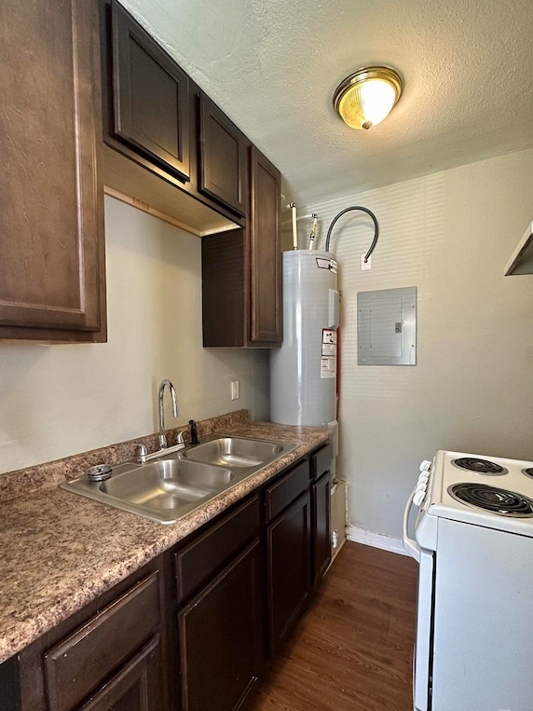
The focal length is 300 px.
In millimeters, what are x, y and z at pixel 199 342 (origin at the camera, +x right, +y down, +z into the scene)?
(-384, -66, 1797)

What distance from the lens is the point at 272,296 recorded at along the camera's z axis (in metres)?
1.90

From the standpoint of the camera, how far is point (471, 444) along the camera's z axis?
1842mm

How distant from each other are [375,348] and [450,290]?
59 cm

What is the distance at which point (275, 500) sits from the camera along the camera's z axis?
49.8 inches

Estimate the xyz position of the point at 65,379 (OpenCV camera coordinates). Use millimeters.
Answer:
(-753, 98, 1170)

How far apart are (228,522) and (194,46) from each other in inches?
67.1

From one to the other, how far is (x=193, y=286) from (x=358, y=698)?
2.05 metres

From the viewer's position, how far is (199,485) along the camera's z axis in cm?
131

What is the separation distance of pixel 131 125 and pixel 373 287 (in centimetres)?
170

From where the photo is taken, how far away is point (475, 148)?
5.68 feet

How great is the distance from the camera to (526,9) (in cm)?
104

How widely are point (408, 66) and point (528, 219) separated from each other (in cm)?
110

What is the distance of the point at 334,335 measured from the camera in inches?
83.6

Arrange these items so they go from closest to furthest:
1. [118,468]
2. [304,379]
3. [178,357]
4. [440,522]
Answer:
[440,522], [118,468], [178,357], [304,379]

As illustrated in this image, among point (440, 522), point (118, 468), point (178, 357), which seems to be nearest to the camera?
point (440, 522)

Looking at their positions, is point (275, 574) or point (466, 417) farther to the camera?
point (466, 417)

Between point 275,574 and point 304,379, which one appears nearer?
point 275,574

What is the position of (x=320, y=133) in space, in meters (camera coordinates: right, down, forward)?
(0.28, -1.13, 1.61)

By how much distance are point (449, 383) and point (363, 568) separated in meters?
1.35

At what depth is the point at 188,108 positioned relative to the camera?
4.21 ft

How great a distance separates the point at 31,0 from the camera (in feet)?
2.65

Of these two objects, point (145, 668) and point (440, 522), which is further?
point (440, 522)
